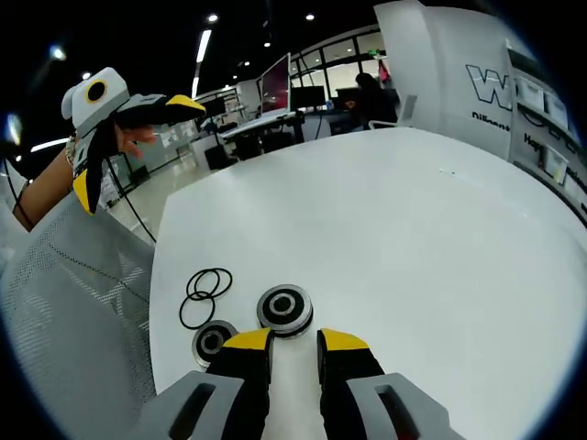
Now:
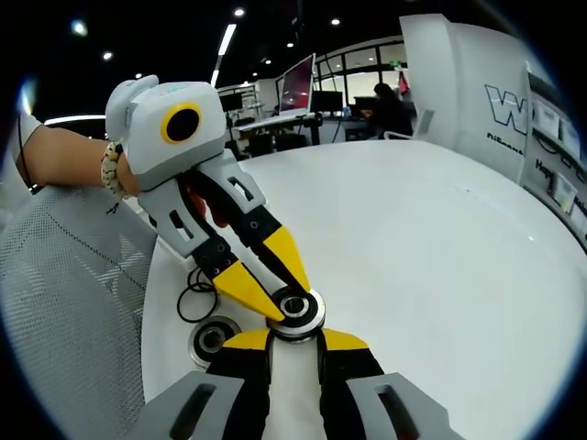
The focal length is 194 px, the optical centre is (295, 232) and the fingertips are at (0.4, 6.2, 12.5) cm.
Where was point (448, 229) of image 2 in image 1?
[435, 214]
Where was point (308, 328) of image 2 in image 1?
[296, 323]
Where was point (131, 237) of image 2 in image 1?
[130, 254]
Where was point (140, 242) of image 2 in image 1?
[139, 258]
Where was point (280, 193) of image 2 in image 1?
[269, 195]
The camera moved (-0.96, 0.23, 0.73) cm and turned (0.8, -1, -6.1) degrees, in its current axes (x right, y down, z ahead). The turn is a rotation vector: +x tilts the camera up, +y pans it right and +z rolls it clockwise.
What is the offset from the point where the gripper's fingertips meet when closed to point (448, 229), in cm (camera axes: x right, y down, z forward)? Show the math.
Same point in image 1: (435, 214)
Lens distortion: too large to triangulate
Estimated depth ~ 20.1 cm
Right of the camera ~ 20.6 cm
Down from the camera ~ -0.4 cm
Offset = (right, down, depth) - fingertips = (20.6, -0.4, 20.1) - (0.4, 6.2, 12.5) = (20.2, -6.6, 7.6) cm
Would the fingertips close on that exact spot? no
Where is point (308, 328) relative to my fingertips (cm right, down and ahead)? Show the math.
Same point in image 1: (296, 323)
Lens distortion: too large to triangulate
Estimated depth ~ 11.2 cm
Right of the camera ~ 0.8 cm
Down from the camera ~ 6.1 cm
Offset = (right, down, depth) - fingertips = (0.8, 6.1, 11.2) - (0.4, 6.2, 12.5) = (0.4, -0.1, -1.3) cm
Would the fingertips close on that exact spot? yes
